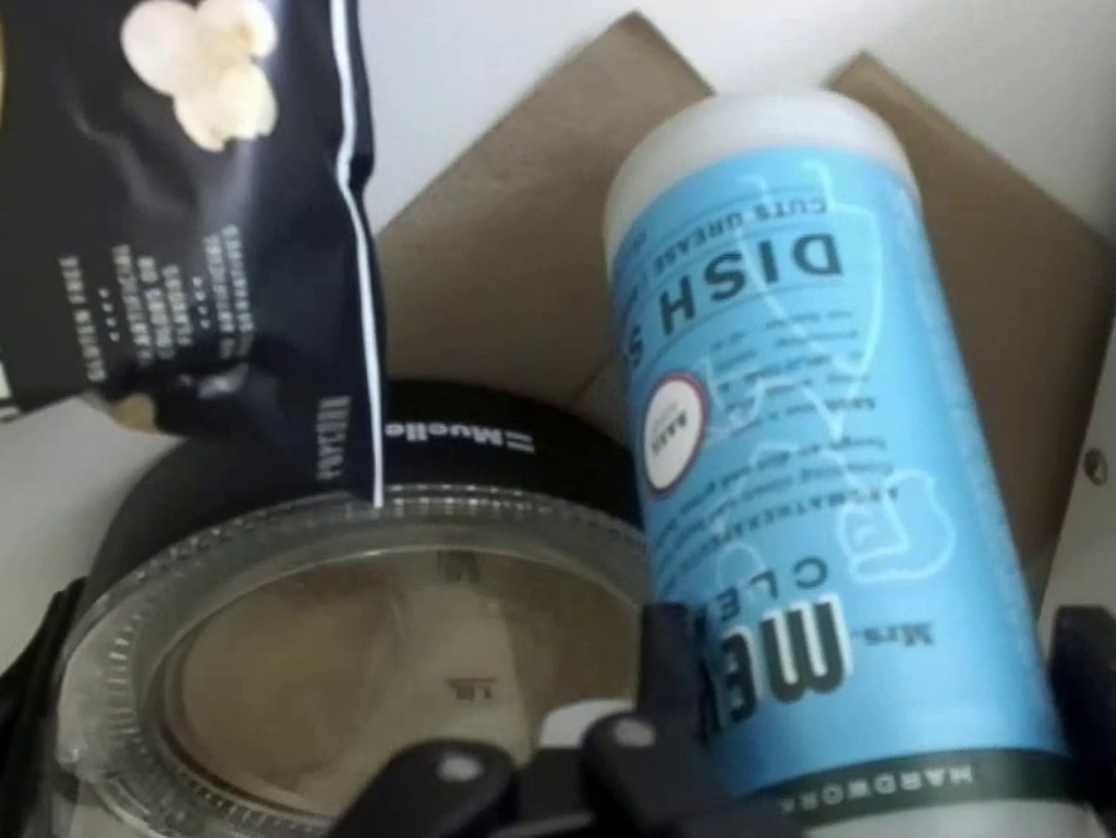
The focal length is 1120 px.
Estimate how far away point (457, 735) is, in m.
0.203
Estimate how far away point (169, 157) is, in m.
0.149
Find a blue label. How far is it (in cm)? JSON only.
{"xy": [839, 453], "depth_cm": 15.8}
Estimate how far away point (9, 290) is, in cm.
14.6
